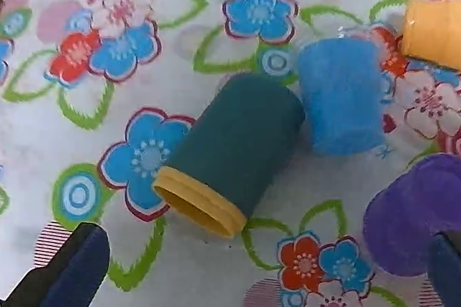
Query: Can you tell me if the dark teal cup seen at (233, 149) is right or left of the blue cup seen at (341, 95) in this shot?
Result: left
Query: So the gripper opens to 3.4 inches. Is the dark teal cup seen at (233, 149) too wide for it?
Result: no
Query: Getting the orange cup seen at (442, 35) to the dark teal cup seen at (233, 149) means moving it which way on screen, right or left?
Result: left
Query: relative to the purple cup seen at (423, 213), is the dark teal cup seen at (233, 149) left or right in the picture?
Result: left
